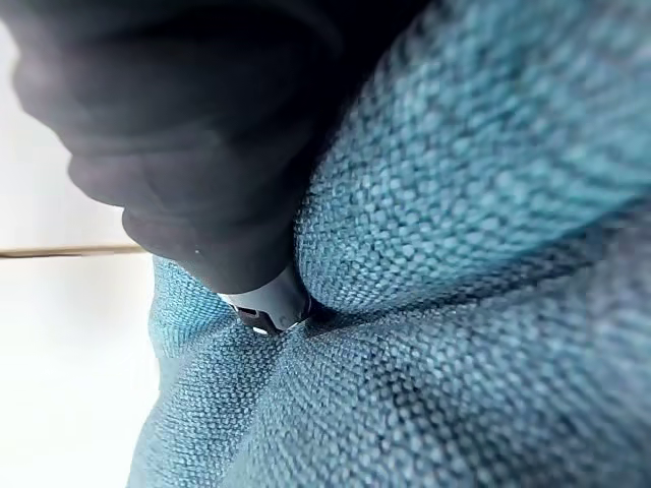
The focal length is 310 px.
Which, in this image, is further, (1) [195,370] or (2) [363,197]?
(1) [195,370]

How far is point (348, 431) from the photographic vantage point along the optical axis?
51 millimetres

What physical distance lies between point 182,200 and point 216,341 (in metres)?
0.058

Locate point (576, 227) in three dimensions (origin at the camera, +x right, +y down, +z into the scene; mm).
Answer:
(33, -4, 39)

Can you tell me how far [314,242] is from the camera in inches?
2.47

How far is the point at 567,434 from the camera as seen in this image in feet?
0.119

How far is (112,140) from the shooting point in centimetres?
4.5

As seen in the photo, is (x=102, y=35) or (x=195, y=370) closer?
(x=102, y=35)

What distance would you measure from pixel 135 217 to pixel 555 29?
2.64 inches

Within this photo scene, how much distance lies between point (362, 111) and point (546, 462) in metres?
0.052

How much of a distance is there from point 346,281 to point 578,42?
46 mm

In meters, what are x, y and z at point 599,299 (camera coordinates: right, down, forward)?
(0.033, 0.005, 0.035)

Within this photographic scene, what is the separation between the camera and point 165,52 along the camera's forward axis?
1.51 inches

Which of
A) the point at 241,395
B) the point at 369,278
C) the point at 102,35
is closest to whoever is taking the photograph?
the point at 102,35

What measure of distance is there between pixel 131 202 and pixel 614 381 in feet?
0.242

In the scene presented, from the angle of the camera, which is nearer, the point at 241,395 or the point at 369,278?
the point at 369,278

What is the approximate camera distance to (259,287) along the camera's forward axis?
0.245ft

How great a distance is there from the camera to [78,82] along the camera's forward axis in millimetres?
39

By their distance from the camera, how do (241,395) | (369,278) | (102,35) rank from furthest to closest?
(241,395) → (369,278) → (102,35)

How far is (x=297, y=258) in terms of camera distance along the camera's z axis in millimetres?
71

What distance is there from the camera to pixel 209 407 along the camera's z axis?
0.087m

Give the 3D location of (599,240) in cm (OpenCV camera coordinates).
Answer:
(3.5, -0.2, 3.7)

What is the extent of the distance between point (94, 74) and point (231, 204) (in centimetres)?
2.5
